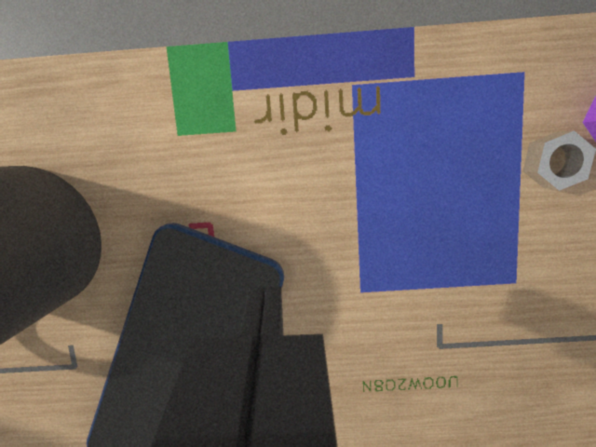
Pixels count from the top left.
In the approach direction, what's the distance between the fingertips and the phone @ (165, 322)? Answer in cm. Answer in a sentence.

Ignoring sideways offset, the phone @ (165, 322) is ahead of the fingertips along the gripper's pointing direction by 7.7 centimeters.

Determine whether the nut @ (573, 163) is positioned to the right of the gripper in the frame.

yes

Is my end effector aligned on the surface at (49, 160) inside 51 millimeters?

no

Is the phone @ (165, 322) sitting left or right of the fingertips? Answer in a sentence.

The side of the gripper that the phone @ (165, 322) is on is the left.

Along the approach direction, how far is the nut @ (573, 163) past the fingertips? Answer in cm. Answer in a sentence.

Looking down the gripper's axis, the fingertips are behind the nut @ (573, 163) by 8.6 centimeters.

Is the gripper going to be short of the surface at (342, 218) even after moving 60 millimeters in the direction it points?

yes

